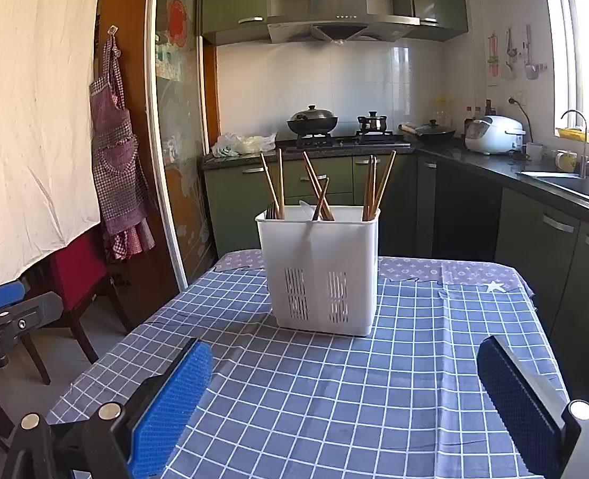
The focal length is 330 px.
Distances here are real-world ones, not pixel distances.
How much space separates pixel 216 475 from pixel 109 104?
4.652 feet

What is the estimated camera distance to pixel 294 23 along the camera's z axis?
1.644 m

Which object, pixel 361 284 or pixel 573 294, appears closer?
pixel 361 284

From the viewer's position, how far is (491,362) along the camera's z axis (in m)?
0.085

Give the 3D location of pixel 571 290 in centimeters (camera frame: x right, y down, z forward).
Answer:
(75.2, 13.6, 64.8)

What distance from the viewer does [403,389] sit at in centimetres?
30.7

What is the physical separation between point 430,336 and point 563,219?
0.652m

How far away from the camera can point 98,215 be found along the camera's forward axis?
1244mm

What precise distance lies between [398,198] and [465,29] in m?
1.311

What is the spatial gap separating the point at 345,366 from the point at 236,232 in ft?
5.603

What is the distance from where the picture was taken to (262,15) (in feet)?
5.474

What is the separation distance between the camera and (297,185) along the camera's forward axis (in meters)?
1.890

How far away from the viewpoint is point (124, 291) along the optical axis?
1.608 metres

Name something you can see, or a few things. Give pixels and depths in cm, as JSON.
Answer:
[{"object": "checked tablecloth", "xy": [344, 433], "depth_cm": 26.7}]

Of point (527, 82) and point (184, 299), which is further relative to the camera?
point (527, 82)

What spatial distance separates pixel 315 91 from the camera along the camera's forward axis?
219.0 centimetres

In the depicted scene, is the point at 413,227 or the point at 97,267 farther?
the point at 413,227

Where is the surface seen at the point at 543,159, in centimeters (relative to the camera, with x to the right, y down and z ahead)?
(124.5, -43.0, 127.2)
